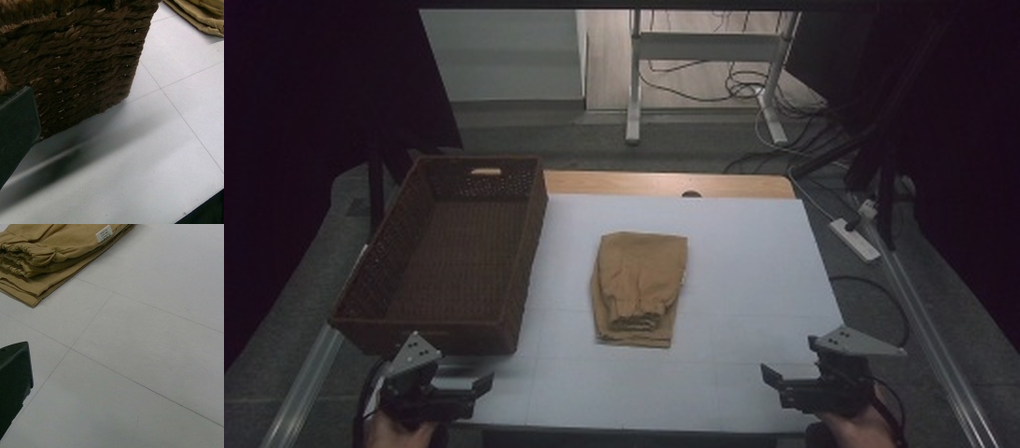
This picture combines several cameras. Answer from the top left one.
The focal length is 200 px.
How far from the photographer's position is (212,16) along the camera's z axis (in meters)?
0.258

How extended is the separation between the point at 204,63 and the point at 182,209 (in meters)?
0.162

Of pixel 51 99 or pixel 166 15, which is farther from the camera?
pixel 166 15

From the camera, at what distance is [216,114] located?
19.8 centimetres

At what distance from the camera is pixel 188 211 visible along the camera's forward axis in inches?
6.07

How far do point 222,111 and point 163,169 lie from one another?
9.0 cm

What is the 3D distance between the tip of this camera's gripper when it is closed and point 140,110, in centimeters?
9.0

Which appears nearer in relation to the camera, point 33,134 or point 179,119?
point 33,134

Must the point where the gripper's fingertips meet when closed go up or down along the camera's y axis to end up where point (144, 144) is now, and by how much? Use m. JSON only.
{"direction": "down", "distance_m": 0.033}

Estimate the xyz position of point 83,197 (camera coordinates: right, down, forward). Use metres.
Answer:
(-0.022, 0.065, 0.155)

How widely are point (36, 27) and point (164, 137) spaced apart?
5.45 inches

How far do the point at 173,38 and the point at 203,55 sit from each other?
0.041 metres

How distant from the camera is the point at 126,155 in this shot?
0.568 feet

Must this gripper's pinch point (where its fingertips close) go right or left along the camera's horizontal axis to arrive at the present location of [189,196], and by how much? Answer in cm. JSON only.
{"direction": "right", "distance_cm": 5.3}

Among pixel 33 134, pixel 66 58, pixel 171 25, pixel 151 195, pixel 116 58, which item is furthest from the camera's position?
pixel 171 25

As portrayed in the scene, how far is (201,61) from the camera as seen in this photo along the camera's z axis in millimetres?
232

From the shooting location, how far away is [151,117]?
193 millimetres

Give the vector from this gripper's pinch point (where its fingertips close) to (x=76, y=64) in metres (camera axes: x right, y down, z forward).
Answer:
(-0.032, -0.024, 0.015)

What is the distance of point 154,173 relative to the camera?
0.549 ft

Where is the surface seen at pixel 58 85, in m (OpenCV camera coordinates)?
(-0.034, -0.017, 0.131)

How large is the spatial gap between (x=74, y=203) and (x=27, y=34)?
0.121 metres

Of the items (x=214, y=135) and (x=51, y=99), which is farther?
(x=214, y=135)

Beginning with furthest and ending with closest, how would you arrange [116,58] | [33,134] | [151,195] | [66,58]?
[151,195] > [116,58] > [66,58] > [33,134]

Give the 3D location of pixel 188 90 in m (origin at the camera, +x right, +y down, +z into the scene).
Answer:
(0.080, -0.022, 0.210)

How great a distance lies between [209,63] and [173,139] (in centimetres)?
11.3

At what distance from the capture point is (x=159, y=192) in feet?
0.525

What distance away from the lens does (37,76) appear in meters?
0.114
